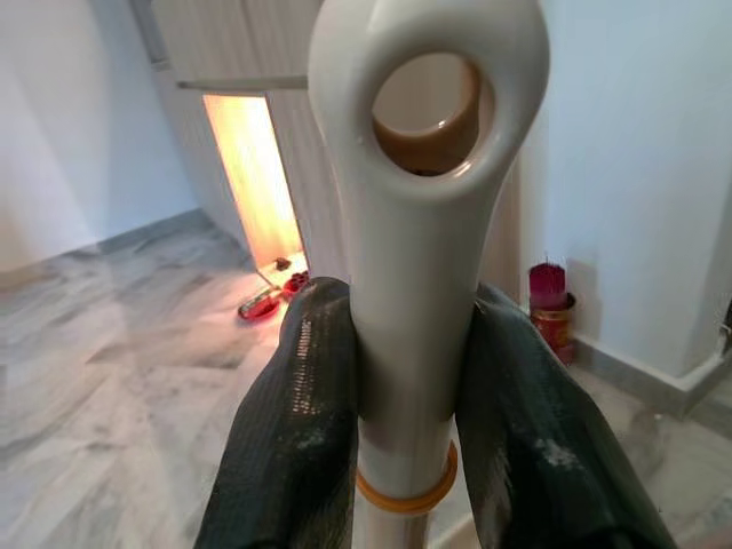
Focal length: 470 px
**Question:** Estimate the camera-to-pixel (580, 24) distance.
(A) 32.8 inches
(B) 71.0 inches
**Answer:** A

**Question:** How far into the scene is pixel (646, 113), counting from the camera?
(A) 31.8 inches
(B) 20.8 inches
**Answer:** A

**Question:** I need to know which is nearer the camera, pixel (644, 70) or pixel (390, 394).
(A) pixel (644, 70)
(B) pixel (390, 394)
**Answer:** B

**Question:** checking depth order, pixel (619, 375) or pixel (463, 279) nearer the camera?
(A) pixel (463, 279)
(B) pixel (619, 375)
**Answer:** A

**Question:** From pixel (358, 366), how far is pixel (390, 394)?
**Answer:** 0.3 inches

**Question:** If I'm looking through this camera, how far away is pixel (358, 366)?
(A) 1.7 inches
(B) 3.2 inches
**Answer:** B

